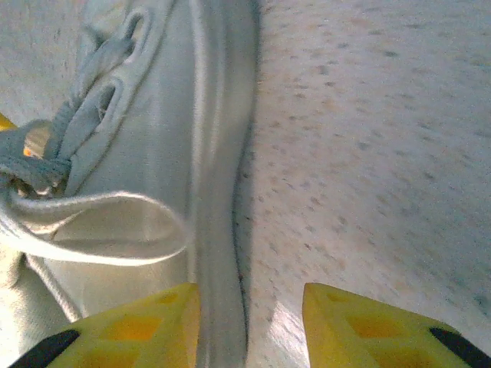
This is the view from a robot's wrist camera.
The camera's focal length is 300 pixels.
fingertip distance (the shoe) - 54 mm.
